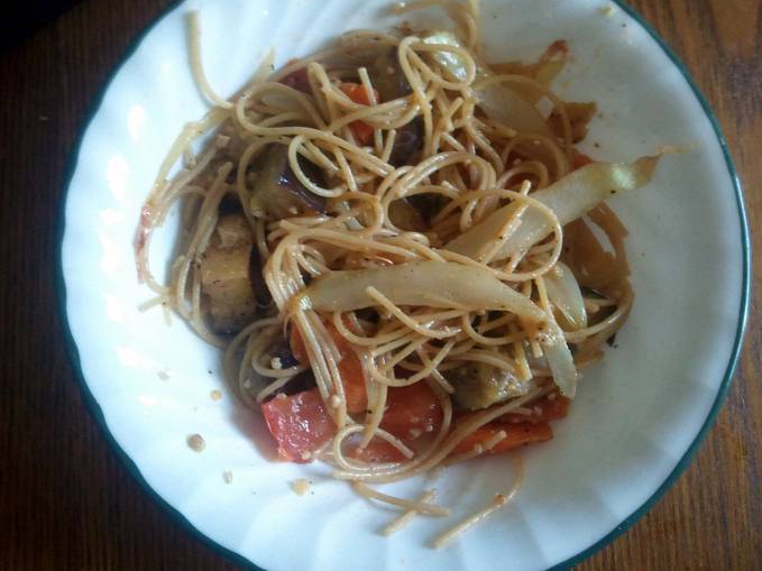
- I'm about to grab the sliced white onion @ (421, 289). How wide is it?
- 12 mm.
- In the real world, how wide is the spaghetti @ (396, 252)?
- 144 mm.
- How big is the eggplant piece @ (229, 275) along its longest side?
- 35 mm.
